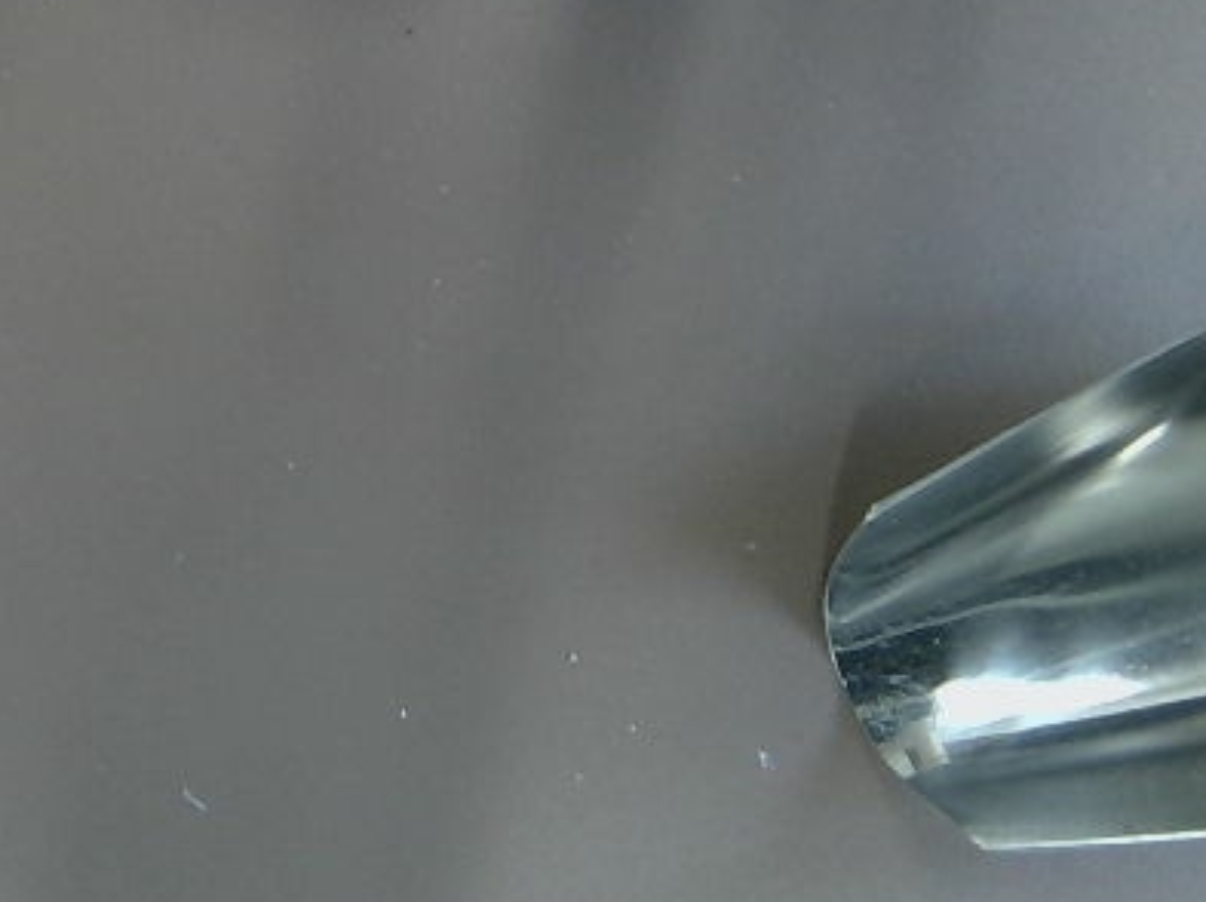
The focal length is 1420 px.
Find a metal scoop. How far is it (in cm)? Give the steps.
Pixel: (1161, 593)
Opposite edges: (1138, 362), (1171, 840)
Apparent size = sqrt((1171 - 1138)**2 + (840 - 362)**2) = 479 px
Actual size ~ 9.8 cm
Distance = focal length * actual size / apparent size = 1420 * 9.8 / 479 = 29.1 cm
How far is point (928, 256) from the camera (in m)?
0.307
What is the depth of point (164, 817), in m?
0.300
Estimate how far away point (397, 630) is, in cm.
30.2
